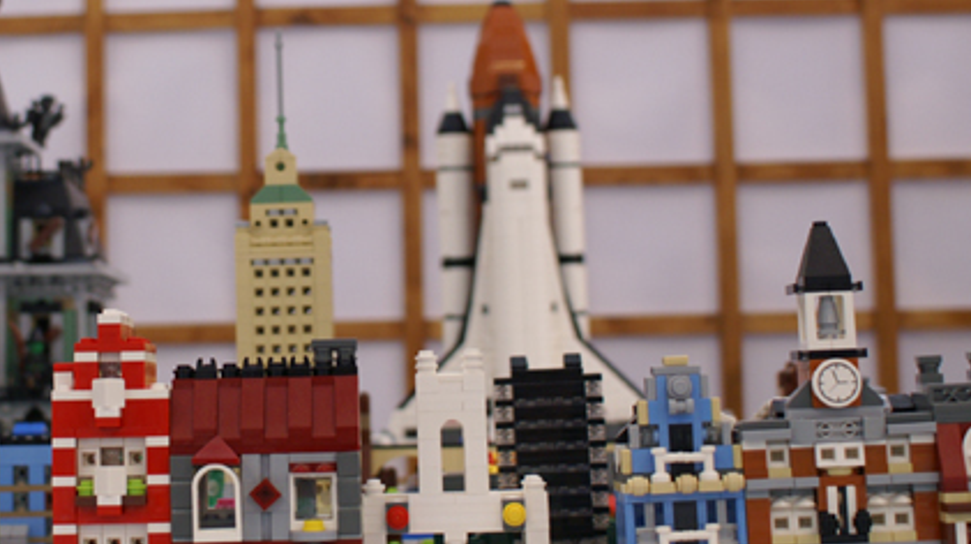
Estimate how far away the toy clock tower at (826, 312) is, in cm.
71.3
